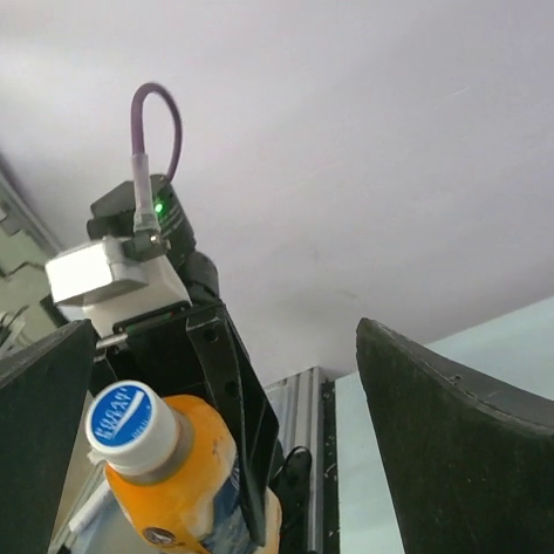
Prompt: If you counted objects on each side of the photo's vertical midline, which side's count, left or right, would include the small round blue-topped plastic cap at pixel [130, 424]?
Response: Left

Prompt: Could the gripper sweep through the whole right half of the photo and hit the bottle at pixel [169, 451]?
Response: No

